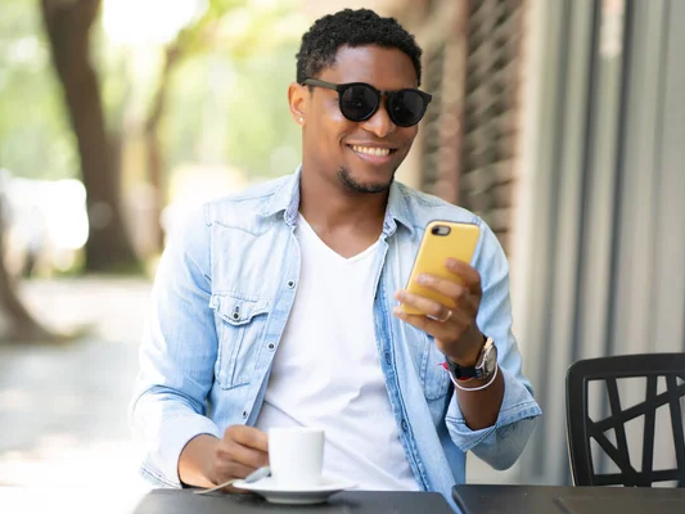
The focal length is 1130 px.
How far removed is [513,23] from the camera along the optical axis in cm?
645

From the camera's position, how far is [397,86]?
2491 mm

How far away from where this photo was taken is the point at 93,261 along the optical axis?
72.1 feet

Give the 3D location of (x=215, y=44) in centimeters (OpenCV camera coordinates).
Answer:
(-293, -489, 2601)

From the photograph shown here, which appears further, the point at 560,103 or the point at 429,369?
the point at 560,103

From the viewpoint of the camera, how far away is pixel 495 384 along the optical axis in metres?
2.26

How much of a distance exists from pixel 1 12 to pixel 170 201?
41.5 ft

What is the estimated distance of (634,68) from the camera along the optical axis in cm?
432

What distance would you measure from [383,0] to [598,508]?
8.03 m

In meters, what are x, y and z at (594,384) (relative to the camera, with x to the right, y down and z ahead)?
(1.01, 0.51, 4.53)

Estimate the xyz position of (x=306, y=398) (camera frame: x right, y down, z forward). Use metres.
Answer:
(-0.08, 0.31, 2.45)

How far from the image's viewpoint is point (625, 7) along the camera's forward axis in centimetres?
449

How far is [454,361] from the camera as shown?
2149 millimetres

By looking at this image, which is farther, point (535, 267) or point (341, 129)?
point (535, 267)

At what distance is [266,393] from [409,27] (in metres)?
9.83

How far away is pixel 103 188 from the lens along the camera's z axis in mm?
20553

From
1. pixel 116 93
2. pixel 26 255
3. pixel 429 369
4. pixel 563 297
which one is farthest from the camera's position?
pixel 116 93

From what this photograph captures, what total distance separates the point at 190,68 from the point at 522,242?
35736 mm

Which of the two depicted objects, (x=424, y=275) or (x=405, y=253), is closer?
(x=424, y=275)

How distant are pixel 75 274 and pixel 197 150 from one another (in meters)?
25.5

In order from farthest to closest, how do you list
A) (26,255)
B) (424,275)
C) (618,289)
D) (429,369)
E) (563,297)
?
(26,255) → (563,297) → (618,289) → (429,369) → (424,275)

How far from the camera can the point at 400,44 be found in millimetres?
2546

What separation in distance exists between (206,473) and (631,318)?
240cm
